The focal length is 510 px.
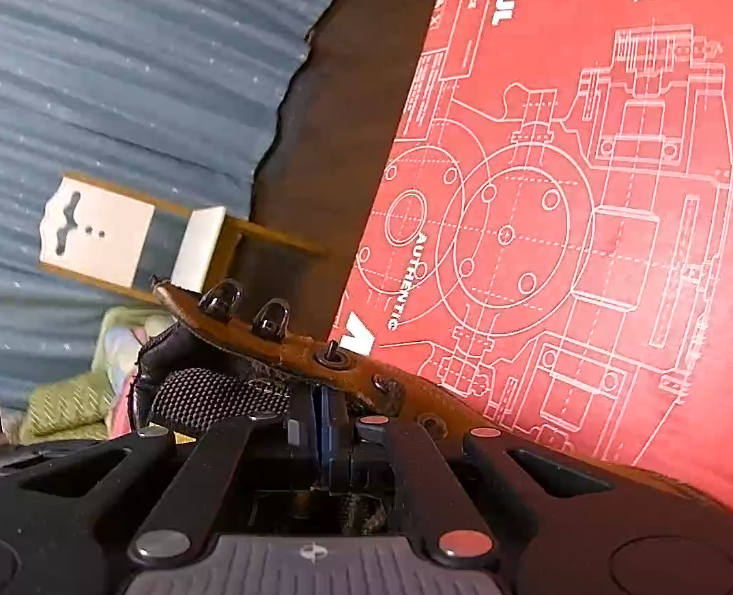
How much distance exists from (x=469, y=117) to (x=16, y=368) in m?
2.350

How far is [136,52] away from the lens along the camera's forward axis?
6.506 feet

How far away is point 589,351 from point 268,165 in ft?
7.882

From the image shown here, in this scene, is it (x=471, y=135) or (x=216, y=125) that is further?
(x=216, y=125)

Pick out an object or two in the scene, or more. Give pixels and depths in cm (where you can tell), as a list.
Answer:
- blue curtain (48,55): 175.5 cm
- lace hooks (218,300)
- cardboard (627,158): 22.5 cm
- small wooden stand (129,239): 173.6 cm

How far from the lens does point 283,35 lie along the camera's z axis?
2346 millimetres

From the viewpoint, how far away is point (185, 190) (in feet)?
7.395

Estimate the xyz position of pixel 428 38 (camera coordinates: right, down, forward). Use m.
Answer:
(0.056, -0.213, 0.383)

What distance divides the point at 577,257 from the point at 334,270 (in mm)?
1473

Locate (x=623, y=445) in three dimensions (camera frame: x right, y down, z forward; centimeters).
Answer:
(11.4, 6.5, 19.7)

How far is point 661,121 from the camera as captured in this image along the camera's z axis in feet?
0.692

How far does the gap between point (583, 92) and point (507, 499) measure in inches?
10.02

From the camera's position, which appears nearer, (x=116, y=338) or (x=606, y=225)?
(x=606, y=225)

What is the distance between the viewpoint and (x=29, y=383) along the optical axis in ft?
6.476

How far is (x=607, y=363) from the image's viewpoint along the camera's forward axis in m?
0.215

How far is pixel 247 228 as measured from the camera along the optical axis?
61.83 inches

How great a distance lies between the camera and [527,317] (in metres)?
0.258

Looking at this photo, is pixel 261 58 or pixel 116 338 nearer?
pixel 116 338
